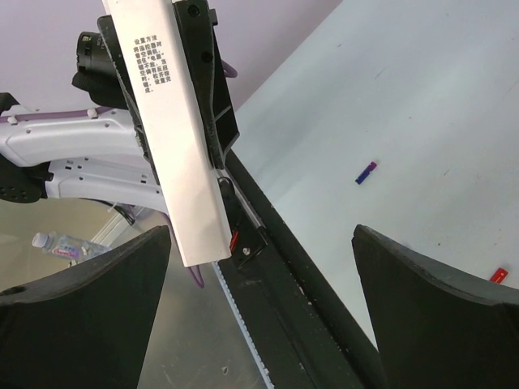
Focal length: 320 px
[INFO] depth to the red battery located at (499, 275) (inches): 14
[INFO] lateral move to align with the red battery located at (499, 275) (inches): 11 right
